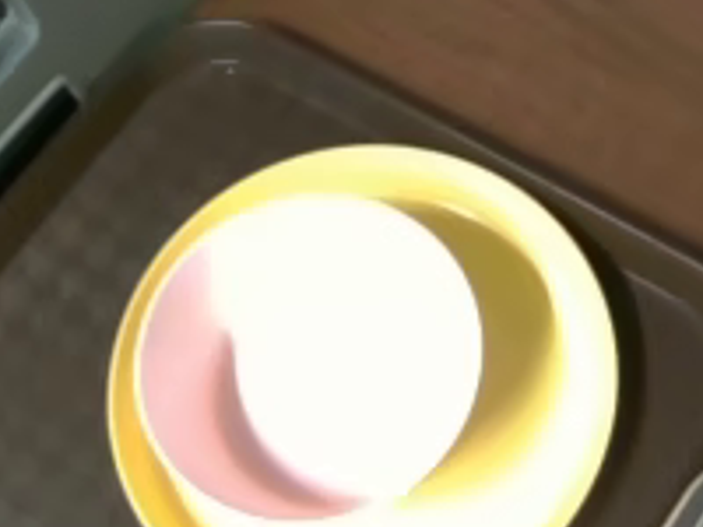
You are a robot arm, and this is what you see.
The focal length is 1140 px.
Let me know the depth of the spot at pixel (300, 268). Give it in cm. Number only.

41.9

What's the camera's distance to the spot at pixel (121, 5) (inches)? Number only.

19.0

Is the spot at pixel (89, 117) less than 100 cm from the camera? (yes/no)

Yes

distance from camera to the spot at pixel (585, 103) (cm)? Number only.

46.8

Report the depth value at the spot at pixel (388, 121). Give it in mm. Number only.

476

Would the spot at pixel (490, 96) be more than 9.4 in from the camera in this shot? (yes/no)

Yes

